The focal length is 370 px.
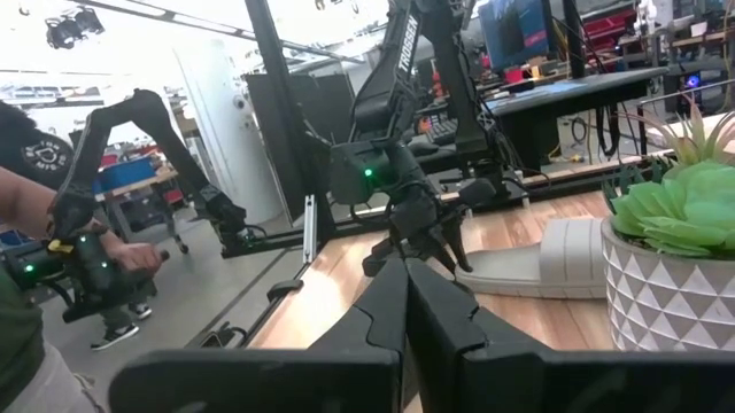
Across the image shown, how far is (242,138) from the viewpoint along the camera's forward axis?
14.333 feet

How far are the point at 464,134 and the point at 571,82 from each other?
84.6 centimetres

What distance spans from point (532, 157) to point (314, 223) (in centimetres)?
71.0

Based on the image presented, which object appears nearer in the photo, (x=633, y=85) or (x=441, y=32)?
(x=441, y=32)

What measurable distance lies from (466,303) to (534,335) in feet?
1.138

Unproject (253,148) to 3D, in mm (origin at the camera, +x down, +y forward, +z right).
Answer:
(-724, 4459, -1386)

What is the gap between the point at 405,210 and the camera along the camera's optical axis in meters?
0.465

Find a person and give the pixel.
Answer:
[43,207]

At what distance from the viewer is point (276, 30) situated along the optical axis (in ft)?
2.413

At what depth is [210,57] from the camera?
13.593ft

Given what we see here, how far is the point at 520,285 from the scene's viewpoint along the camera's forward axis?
43.6 cm

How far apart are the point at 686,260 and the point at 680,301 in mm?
27

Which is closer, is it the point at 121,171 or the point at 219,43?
the point at 121,171

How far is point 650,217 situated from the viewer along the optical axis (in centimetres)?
21.8

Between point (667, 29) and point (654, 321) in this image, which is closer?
point (654, 321)

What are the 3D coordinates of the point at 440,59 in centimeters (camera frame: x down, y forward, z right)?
(-25.5, 63.2, 12.0)

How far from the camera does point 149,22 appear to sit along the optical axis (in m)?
3.856

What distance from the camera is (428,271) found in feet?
0.312
